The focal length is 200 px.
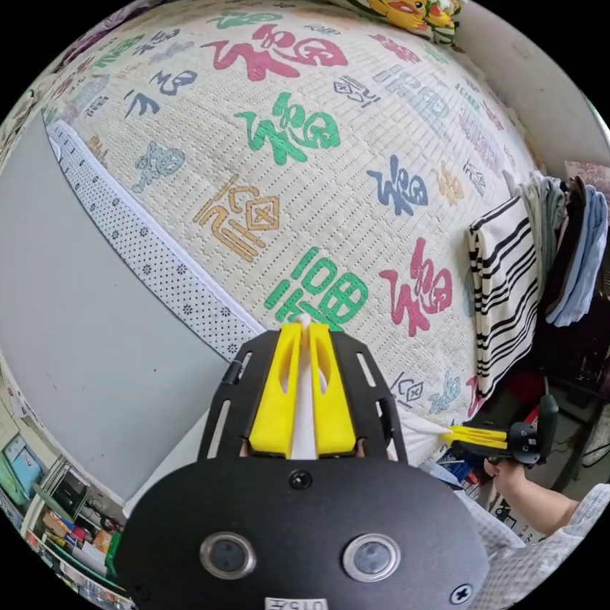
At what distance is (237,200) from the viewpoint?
187 millimetres

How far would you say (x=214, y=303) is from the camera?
192 millimetres

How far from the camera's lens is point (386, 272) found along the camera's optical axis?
0.23 meters

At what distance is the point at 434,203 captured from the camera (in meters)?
0.23

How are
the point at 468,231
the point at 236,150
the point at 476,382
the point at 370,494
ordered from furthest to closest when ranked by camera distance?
1. the point at 476,382
2. the point at 468,231
3. the point at 236,150
4. the point at 370,494

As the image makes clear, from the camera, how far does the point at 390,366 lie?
24.9 centimetres

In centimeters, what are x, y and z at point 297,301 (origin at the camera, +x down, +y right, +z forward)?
(-0.4, -0.7, 21.3)

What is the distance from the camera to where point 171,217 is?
0.18 meters

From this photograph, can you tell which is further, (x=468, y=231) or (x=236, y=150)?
(x=468, y=231)

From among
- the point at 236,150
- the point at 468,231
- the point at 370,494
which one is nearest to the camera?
the point at 370,494

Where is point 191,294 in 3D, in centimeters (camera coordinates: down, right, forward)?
(-1.2, -11.3, 18.5)

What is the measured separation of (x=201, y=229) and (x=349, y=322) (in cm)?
18.9

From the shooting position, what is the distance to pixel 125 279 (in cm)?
16.4

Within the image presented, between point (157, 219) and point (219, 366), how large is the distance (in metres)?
0.17

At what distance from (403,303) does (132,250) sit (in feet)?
1.05

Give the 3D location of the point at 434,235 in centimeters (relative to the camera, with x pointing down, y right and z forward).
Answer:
(-9.7, 17.4, 23.6)

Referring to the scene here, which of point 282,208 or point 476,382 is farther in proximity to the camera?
point 476,382

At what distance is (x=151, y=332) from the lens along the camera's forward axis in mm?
173

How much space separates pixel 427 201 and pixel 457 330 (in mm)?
204

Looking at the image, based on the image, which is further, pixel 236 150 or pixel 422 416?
pixel 422 416

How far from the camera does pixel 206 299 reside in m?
0.19

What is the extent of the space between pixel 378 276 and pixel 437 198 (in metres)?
0.16

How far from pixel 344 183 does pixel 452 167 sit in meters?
0.21
